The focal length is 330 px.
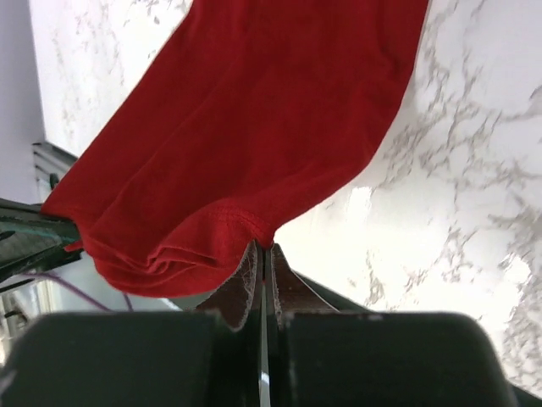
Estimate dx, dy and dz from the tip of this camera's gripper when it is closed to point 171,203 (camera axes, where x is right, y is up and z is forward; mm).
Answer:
(-61, 21, 63)

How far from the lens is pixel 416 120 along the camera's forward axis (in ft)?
0.766

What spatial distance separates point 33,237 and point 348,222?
0.748ft

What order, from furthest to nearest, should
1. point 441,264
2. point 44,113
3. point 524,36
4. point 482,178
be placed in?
1. point 44,113
2. point 441,264
3. point 482,178
4. point 524,36

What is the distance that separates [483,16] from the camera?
19.8cm

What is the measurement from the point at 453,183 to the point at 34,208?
0.903ft

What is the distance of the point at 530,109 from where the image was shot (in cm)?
19.5

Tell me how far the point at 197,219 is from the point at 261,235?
0.145ft

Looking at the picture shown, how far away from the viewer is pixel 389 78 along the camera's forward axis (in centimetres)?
23.1

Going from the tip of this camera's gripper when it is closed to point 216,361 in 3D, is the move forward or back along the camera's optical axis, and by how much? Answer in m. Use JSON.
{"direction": "back", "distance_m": 0.110}

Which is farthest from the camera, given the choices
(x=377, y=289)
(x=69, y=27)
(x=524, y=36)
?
(x=69, y=27)

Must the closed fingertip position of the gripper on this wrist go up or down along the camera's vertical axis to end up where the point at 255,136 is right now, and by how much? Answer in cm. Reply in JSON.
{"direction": "up", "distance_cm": 6.8}

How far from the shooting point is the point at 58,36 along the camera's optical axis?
1.671 feet

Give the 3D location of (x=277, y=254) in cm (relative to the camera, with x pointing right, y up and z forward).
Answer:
(0.3, -1.9, 12.5)

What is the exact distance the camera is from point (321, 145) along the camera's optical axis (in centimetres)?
23.0

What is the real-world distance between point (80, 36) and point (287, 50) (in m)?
0.383

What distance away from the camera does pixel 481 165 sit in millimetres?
216

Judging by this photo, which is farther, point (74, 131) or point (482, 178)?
point (74, 131)

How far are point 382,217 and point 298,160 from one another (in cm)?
9.1

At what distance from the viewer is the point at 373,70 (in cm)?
23.4

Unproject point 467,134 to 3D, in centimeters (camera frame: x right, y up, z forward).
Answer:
(13.1, 4.6, 21.7)

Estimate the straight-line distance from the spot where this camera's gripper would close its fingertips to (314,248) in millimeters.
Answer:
171

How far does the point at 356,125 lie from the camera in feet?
0.761

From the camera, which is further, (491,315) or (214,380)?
(491,315)

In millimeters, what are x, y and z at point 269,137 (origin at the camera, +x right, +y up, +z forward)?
(0, 47, 233)

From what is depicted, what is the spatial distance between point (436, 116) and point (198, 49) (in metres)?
0.188

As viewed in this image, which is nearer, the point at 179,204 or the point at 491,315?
the point at 179,204
